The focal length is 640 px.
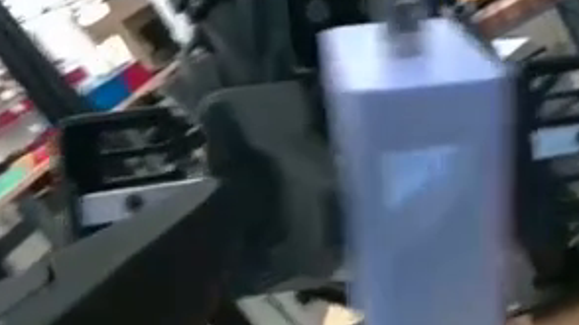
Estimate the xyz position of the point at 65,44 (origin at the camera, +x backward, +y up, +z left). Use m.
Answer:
(-4.996, 0.889, 1.631)

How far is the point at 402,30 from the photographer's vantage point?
13.0 cm

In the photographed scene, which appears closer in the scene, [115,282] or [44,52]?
[115,282]

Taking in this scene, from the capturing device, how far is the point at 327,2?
221 millimetres

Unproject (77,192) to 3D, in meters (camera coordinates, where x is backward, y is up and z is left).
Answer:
(-0.201, -0.008, 0.061)

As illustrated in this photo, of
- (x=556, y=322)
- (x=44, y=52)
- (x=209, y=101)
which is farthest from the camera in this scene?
(x=44, y=52)

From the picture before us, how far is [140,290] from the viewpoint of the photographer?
0.278ft

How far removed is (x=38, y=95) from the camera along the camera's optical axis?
0.716m

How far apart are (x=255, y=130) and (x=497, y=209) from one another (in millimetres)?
84

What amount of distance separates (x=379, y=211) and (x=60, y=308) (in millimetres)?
60

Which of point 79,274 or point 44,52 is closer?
point 79,274

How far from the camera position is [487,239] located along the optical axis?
116mm

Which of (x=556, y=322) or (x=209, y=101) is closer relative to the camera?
(x=209, y=101)

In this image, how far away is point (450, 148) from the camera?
0.110 meters

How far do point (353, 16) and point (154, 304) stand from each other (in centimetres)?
15.5

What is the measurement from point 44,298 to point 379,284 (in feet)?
0.212

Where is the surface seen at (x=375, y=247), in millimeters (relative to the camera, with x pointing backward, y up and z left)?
(-119, -15, -16)

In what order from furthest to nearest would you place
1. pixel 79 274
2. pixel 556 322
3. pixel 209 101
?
pixel 556 322, pixel 209 101, pixel 79 274

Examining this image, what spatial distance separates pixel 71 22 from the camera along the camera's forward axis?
16.473ft

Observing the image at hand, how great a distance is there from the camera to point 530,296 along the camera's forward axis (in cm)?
64.9

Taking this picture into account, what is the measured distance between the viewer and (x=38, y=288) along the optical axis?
2.96 inches

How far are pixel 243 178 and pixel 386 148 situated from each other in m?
0.077

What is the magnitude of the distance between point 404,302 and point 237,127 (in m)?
0.079
